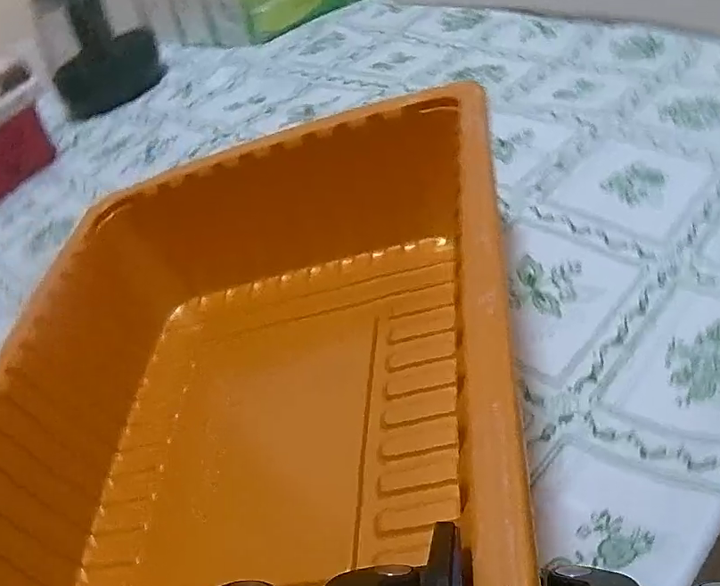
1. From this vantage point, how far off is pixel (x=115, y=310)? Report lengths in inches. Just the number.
11.3
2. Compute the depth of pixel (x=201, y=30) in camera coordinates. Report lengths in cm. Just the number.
72.4
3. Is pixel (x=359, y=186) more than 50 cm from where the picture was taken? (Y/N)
N
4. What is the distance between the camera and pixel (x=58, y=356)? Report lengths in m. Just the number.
0.234
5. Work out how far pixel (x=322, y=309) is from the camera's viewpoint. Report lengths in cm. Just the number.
27.3
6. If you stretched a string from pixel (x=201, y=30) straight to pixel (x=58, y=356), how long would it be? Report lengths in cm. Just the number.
59.4
